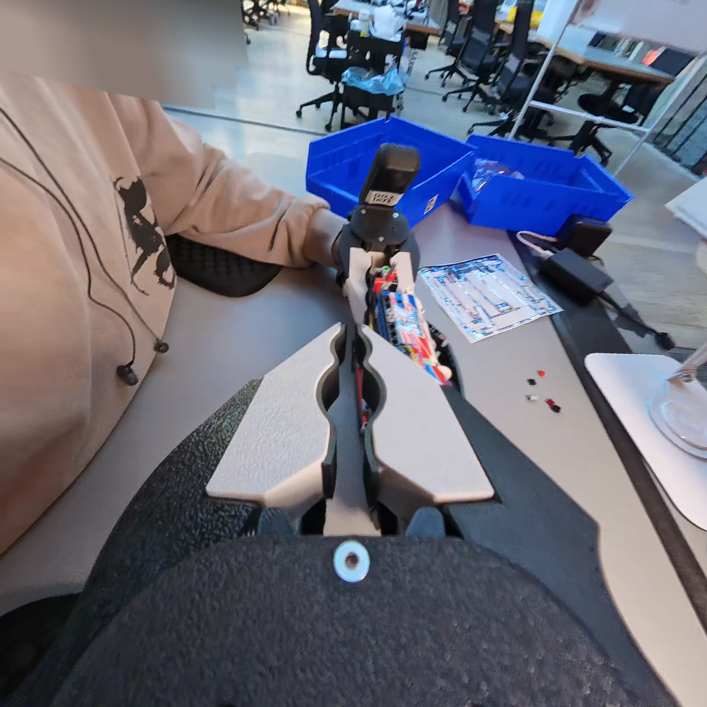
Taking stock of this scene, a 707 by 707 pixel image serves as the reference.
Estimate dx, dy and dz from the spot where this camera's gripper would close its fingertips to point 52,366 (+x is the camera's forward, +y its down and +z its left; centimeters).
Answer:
(5.5, 2.4, 21.1)

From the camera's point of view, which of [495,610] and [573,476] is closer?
[495,610]

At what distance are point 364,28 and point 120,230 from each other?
267.7 cm

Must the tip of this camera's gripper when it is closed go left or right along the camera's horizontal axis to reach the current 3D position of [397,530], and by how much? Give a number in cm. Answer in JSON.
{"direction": "right", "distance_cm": 4.0}

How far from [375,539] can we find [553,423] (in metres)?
0.390

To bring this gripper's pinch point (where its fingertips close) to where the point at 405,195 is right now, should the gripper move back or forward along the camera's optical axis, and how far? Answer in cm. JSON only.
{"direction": "forward", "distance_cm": 30.9}

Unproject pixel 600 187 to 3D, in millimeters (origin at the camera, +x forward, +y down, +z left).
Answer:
(635, -355, -529)

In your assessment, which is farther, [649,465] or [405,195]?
[405,195]

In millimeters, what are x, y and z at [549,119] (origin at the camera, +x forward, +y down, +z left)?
(3372, -2656, -2233)

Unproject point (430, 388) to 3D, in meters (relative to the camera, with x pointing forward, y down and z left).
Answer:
(0.093, 0.011, -0.024)

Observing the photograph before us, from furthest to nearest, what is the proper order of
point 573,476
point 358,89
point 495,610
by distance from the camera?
point 358,89, point 573,476, point 495,610

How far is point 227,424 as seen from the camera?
8.0 cm

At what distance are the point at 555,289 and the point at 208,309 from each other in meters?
0.567

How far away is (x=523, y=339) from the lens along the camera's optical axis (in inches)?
17.19

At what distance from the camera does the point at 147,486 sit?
6.5 cm

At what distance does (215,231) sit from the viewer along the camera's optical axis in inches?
16.99

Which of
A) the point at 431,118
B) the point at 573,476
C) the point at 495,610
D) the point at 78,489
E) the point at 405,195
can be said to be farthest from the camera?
the point at 431,118

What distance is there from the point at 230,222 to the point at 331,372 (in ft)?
1.358

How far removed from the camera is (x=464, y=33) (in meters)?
3.950

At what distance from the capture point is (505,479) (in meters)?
0.067

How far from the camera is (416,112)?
3.394m

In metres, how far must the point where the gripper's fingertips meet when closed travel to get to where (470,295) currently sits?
0.388

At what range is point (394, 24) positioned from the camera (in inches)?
77.67

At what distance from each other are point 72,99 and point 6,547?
0.350 metres

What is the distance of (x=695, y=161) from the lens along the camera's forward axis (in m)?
3.452

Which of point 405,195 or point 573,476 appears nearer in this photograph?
point 573,476

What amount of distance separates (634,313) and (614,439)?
287mm
